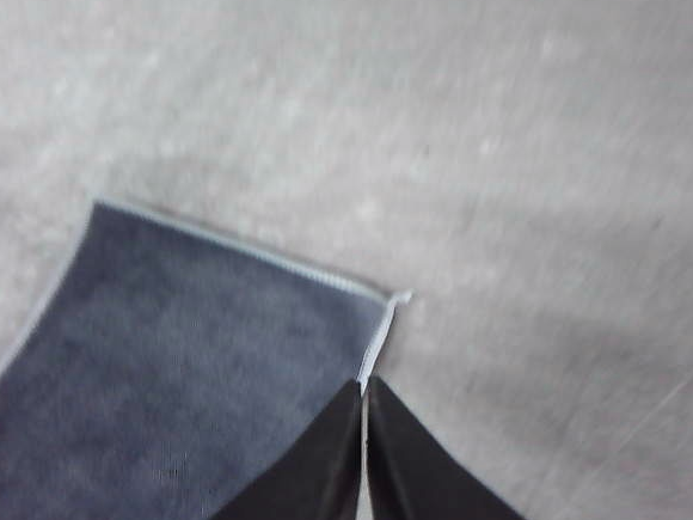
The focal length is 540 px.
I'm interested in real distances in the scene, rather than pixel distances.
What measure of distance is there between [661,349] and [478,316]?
3.52 inches

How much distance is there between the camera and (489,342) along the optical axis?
0.288 metres

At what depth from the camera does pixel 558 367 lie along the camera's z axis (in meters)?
0.271

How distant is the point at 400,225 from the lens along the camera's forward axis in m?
0.340

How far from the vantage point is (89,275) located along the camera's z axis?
39.5 cm

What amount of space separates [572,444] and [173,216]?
306 mm

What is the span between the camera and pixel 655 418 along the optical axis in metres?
0.248

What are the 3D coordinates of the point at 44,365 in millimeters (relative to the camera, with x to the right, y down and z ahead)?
(-204, 71, 374)

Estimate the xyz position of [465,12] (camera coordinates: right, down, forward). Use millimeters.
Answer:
(89, -186, 408)

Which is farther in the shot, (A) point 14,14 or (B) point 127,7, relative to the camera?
(A) point 14,14

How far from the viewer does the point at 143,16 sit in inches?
21.54

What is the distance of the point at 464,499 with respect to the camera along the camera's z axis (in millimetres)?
74

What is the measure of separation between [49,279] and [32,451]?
0.132m

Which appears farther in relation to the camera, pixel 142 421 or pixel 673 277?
pixel 142 421

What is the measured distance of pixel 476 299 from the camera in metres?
0.301

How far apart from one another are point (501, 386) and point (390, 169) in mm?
162

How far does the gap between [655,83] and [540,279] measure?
149 millimetres

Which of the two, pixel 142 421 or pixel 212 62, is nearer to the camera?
pixel 142 421

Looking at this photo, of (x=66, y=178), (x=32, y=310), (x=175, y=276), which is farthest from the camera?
(x=66, y=178)

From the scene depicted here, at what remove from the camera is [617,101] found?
13.05 inches

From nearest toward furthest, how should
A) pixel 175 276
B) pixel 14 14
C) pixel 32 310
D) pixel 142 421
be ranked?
pixel 142 421
pixel 175 276
pixel 32 310
pixel 14 14

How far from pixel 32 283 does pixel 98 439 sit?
154 mm

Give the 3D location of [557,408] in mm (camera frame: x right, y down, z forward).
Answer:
(104, 73, 263)
